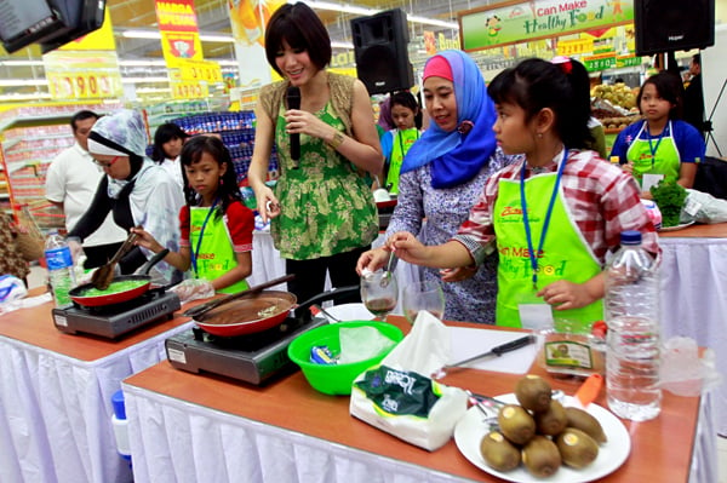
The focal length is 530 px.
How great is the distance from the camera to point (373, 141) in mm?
2039

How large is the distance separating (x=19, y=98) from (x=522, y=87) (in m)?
15.4

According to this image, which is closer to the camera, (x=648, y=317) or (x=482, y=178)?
(x=648, y=317)

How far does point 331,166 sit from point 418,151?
0.35 metres

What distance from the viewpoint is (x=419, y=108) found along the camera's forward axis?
16.6 ft

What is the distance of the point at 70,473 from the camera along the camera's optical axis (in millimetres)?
1842

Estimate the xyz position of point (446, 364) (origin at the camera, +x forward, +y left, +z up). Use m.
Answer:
(1.25, -0.19, -0.29)

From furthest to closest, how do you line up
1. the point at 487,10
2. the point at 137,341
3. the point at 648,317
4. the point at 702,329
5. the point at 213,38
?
1. the point at 213,38
2. the point at 487,10
3. the point at 702,329
4. the point at 137,341
5. the point at 648,317

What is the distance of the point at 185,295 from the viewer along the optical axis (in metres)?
2.15

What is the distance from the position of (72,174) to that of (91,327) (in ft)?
8.49

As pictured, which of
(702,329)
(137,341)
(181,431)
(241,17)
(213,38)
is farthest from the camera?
(213,38)

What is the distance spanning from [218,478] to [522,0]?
5587 millimetres

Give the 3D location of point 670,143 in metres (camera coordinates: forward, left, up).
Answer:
(3.63, -2.09, 0.67)

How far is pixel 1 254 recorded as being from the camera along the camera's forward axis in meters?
2.91

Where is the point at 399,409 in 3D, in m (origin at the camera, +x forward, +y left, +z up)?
(0.98, -0.07, -0.31)

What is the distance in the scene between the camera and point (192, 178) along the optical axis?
239cm

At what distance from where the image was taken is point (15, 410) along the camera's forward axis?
1.99 m

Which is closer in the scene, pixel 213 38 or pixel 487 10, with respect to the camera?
pixel 487 10

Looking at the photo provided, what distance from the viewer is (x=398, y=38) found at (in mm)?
4574

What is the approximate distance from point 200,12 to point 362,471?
666 inches

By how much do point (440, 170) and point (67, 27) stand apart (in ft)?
8.30

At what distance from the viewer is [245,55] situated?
709cm

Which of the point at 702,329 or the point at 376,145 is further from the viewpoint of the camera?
the point at 702,329
